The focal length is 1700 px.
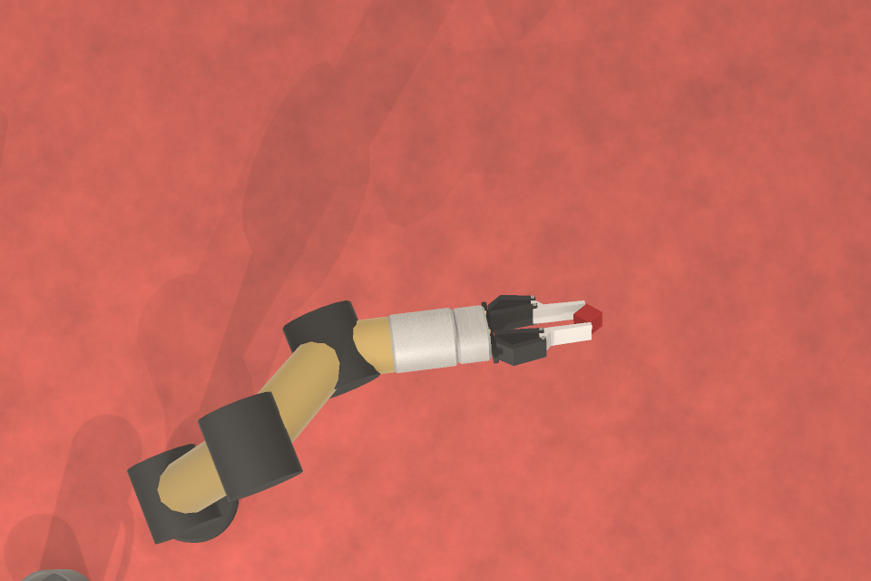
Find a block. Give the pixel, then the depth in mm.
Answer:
(589, 317), 1991 mm

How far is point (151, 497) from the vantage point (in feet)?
6.516

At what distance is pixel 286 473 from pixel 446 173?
2.000 ft

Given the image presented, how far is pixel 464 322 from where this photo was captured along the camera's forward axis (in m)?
1.980

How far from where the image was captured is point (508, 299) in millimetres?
2022

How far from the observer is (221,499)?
217.1 centimetres

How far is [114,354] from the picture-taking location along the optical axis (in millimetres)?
2234

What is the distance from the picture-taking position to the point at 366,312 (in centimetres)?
224.5

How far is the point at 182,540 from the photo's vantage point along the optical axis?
2166 mm

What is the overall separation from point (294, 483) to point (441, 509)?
19.5cm

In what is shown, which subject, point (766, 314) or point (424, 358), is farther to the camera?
point (766, 314)

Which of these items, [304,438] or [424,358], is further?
[304,438]

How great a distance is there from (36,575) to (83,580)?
0.075 metres

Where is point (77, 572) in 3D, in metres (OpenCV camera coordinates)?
(-0.461, 0.363, 2.185)

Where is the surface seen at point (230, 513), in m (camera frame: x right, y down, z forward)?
(-0.262, 0.285, 2.170)

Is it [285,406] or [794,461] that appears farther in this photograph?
[794,461]

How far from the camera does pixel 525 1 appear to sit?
91.06 inches

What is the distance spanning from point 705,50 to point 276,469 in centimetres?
89.6
